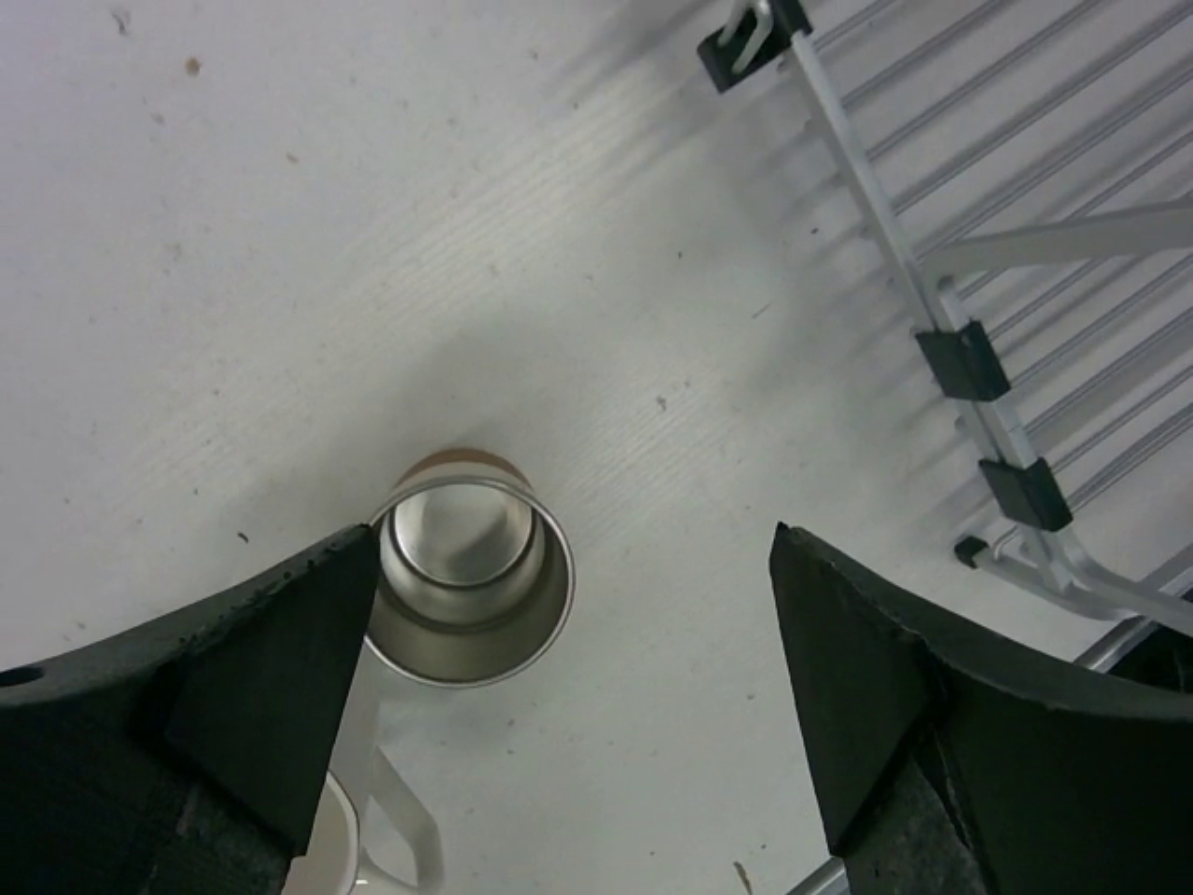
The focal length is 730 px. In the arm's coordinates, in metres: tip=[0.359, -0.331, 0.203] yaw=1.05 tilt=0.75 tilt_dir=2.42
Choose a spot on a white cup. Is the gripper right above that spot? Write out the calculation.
White cup: at (338, 866)
Spot straight below the gripper: (519, 480)
Gap right in the image ~ -0.062 m
Gap up in the image ~ -0.115 m
Image right, in the arm's axes = (cos(yaw), sin(yaw)) = (cos(1.05), sin(1.05)) = (0.498, 0.867)
Image up, in the arm's axes = (-sin(yaw), cos(yaw)) = (-0.867, 0.498)
Move = gap right * image right + gap up * image up = -0.062 * (0.498, 0.867) + (-0.115) * (-0.867, 0.498) = (0.069, -0.111) m
Goal = tip + move = (0.359, -0.331) + (0.069, -0.111) = (0.428, -0.442) m
Distance to move = sqrt(0.069**2 + (-0.111)**2) = 0.131 m
Lined up (within 0.02 m)? 0.131 >= 0.02, so no
